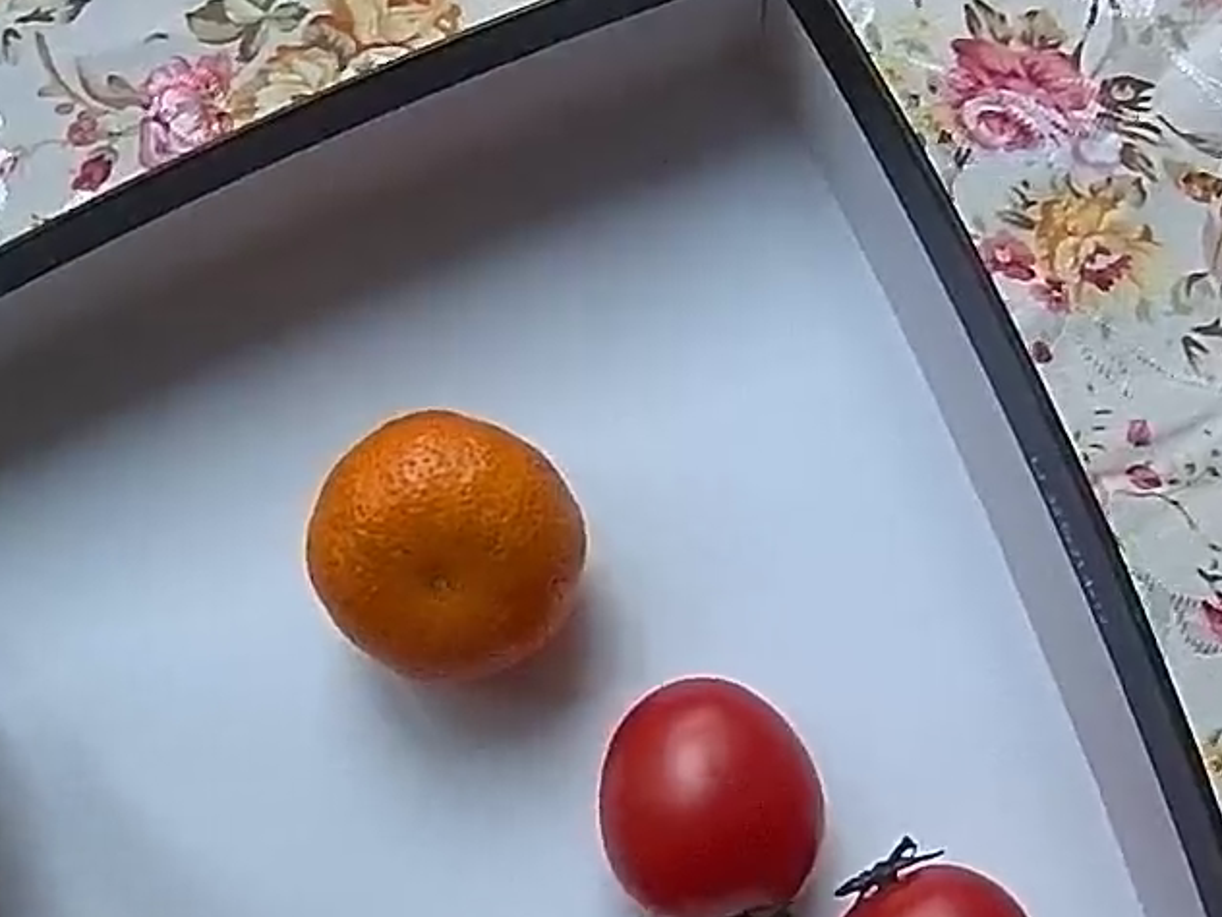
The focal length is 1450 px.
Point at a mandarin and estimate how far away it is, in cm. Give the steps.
Pixel: (441, 532)
Edge pixels: (314, 505), (574, 591)
Span in the image = √((574 - 314)² + (591 - 505)²) = 274 px
Physical span ≈ 4.1 cm
Depth = focal length × physical span / span in the image = 1450 × 4.1 / 274 = 21.7 cm
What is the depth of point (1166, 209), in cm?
22.9
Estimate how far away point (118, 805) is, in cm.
24.5
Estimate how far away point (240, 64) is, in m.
0.26
